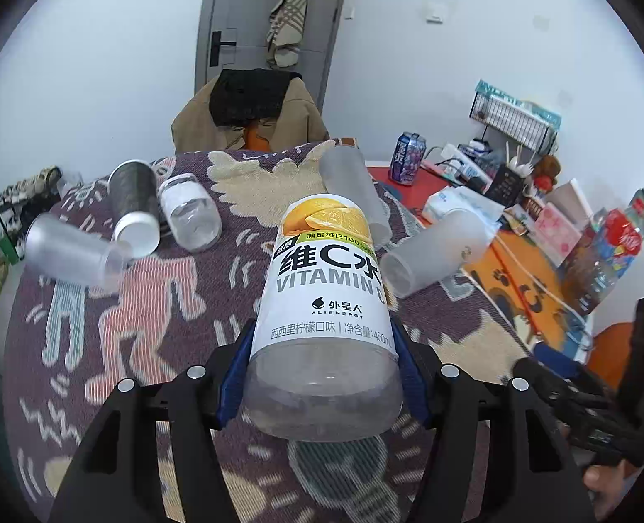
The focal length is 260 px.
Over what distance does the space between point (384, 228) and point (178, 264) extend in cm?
26.4

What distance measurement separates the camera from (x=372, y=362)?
8.2cm

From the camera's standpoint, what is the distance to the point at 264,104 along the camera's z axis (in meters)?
0.764

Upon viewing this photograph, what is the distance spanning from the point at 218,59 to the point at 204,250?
149.3cm

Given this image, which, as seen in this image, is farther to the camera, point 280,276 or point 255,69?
point 255,69

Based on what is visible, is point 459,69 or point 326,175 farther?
point 459,69

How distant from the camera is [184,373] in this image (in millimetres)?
72

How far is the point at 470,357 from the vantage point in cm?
24.9

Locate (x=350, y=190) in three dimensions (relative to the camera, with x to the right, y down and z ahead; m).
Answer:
(0.042, -0.103, 0.358)

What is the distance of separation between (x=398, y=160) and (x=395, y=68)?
2.963 feet

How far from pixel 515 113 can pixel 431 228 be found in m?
0.575

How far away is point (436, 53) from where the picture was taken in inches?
29.20

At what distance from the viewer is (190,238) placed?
28.2 centimetres

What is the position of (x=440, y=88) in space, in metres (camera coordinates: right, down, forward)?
(0.504, -0.729, 0.810)

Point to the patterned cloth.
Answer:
[156,307]

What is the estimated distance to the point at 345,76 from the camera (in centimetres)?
130.8

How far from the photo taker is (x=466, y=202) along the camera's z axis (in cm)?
40.0

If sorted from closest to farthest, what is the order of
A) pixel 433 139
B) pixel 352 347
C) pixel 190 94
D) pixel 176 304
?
1. pixel 352 347
2. pixel 176 304
3. pixel 433 139
4. pixel 190 94
